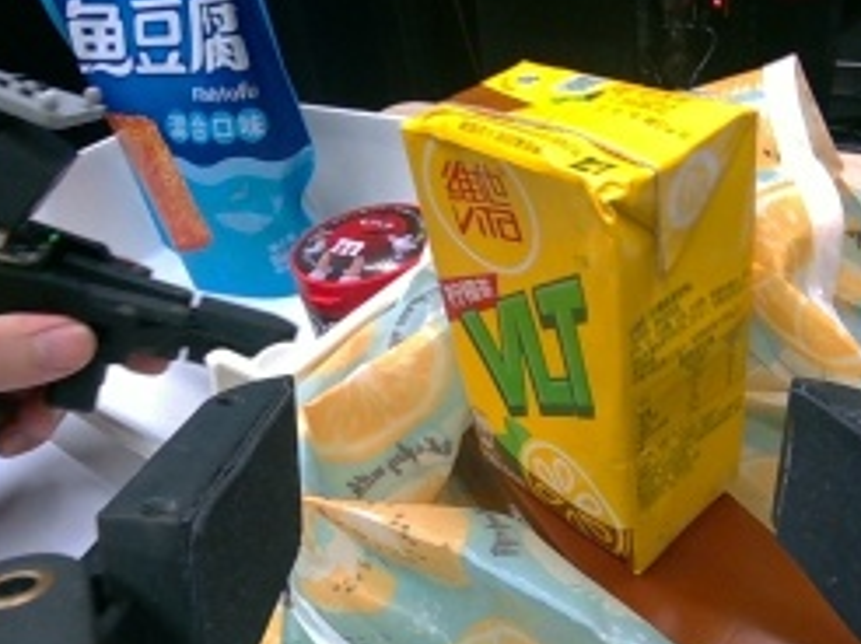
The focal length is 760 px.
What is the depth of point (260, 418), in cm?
8.8
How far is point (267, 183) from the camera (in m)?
0.390
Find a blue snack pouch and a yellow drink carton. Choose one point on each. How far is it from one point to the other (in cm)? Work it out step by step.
Blue snack pouch: at (197, 103), depth ≈ 37.5 cm
Yellow drink carton: at (589, 292), depth ≈ 14.4 cm
Difference across the image ≈ 19.8 cm
Depth difference = 37.5 − 14.4 = 23.1 cm
Straight-line distance = √(difference across the image² + depth difference²) = √(19.8² + 23.1²) = 30.4 cm
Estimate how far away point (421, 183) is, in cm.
17.0
